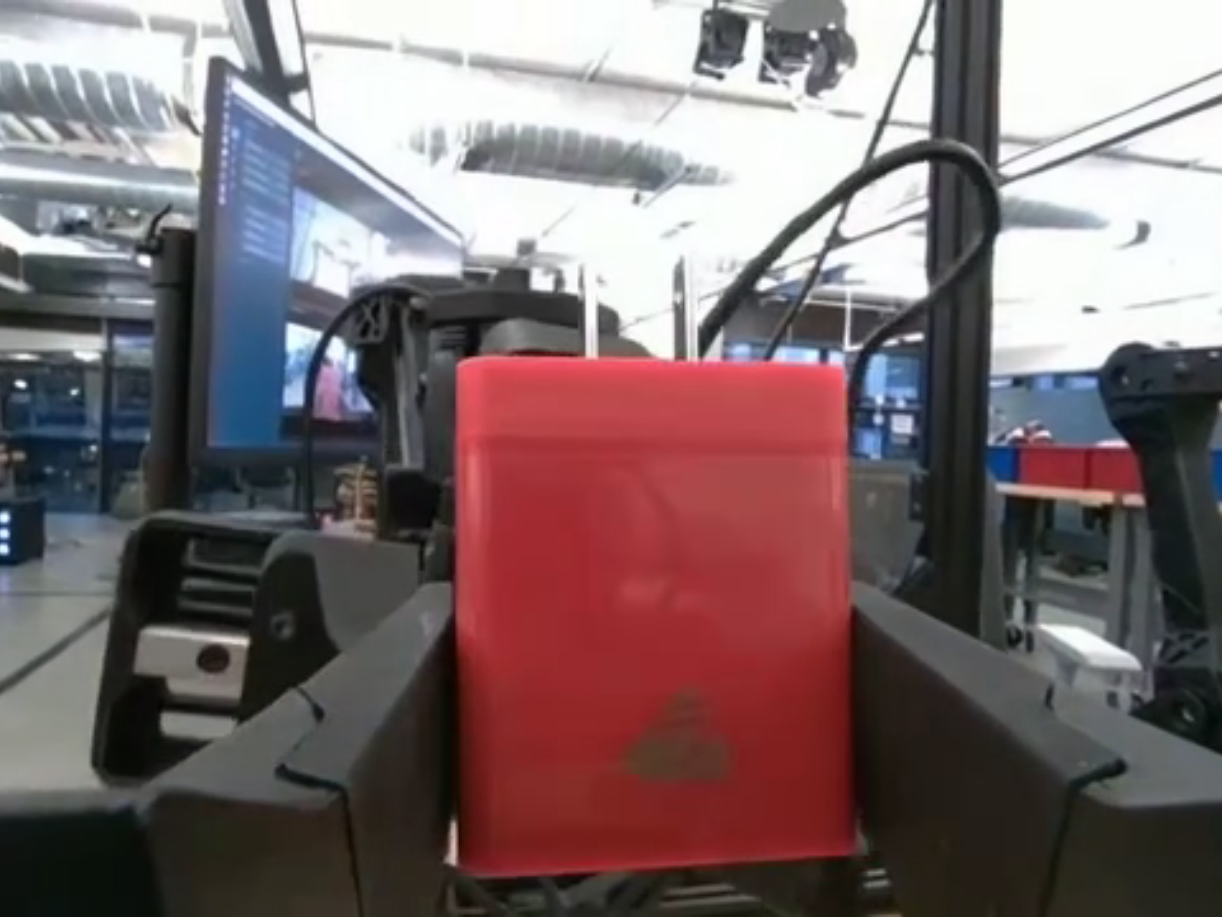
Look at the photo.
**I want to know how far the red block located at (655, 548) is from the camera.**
9.3cm.

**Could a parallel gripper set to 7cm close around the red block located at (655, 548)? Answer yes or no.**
Yes.

